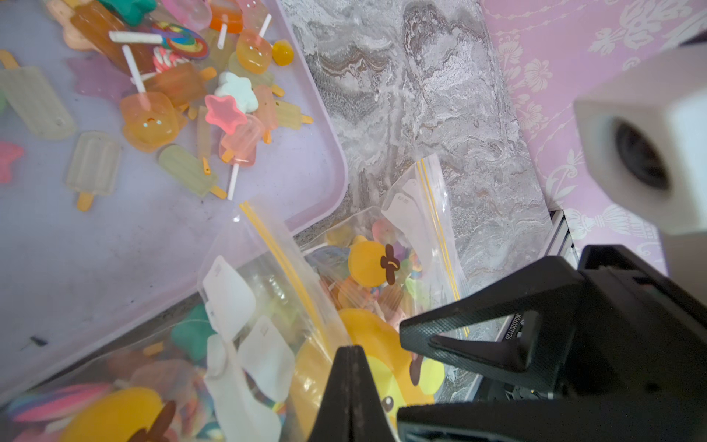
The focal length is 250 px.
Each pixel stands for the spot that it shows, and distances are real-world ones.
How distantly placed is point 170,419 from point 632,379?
0.508 ft

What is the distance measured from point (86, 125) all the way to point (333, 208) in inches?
5.05

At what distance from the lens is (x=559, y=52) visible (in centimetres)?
40.9

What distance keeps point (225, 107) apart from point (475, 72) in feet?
1.192

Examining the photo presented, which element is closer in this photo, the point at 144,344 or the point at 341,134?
the point at 144,344

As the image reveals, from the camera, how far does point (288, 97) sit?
175 mm

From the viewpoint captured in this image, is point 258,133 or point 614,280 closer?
point 614,280

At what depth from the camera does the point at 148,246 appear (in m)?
0.121

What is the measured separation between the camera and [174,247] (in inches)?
5.02

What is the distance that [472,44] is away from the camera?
14.37 inches

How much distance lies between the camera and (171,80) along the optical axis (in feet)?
0.403

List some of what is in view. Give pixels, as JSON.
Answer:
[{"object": "ziploc bag", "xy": [264, 275]}]

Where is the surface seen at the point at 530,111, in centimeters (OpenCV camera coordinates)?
(33.9, -18.6, 46.7)

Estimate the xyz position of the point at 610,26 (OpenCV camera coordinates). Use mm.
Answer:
(381, -261, 362)

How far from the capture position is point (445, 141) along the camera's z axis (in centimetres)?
28.9

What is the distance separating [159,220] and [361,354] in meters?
0.116

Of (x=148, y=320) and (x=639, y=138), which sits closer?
(x=639, y=138)

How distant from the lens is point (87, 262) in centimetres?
10.9
